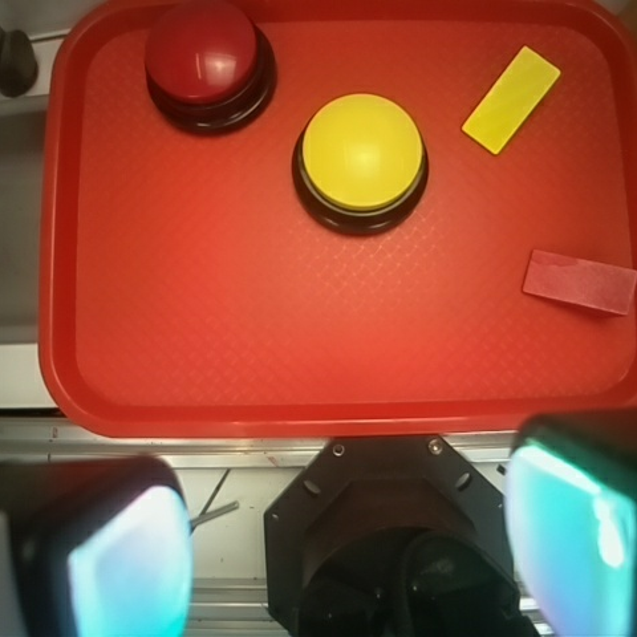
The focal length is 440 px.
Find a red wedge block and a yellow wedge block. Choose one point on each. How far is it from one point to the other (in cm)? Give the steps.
Red wedge block: pixel (579, 283), depth ≈ 28.0 cm
Yellow wedge block: pixel (511, 101), depth ≈ 28.6 cm
Difference across the image ≈ 12.9 cm
Depth difference = 28.6 − 28.0 = 0.6 cm
Straight-line distance = √(difference across the image² + depth difference²) = √(12.9² + 0.6²) = 12.9 cm
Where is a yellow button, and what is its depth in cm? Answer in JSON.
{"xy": [362, 151], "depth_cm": 25.8}
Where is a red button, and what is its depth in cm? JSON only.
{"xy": [203, 52], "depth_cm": 26.7}
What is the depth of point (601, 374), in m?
0.292
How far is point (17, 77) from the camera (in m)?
0.288
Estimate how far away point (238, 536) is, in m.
0.285
